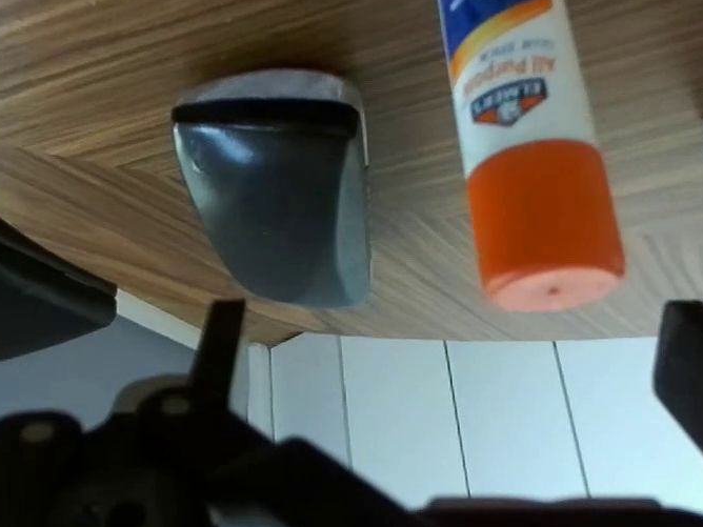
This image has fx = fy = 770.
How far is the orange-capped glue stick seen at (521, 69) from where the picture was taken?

The depth is 163 mm.

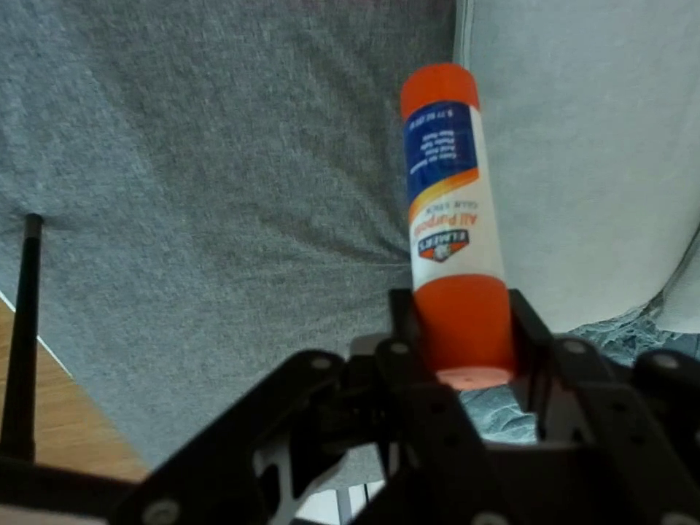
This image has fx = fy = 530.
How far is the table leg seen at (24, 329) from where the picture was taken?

The depth is 600 mm.

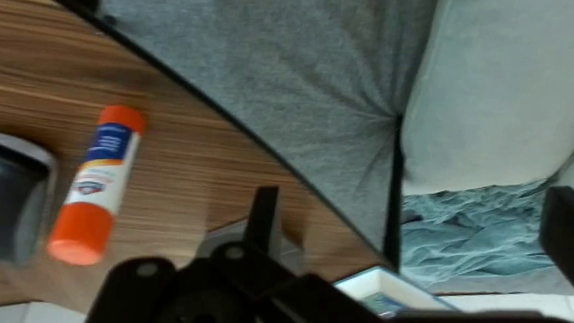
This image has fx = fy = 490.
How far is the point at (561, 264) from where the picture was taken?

The depth is 143 mm.

